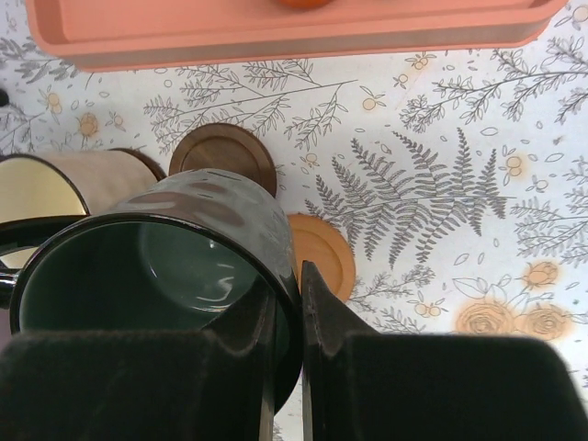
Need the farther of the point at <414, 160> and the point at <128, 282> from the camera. the point at <414, 160>
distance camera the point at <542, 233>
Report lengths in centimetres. 25.0 cm
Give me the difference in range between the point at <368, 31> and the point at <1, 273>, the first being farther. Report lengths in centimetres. 9.5 cm
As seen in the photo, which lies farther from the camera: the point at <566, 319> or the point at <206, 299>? the point at <566, 319>
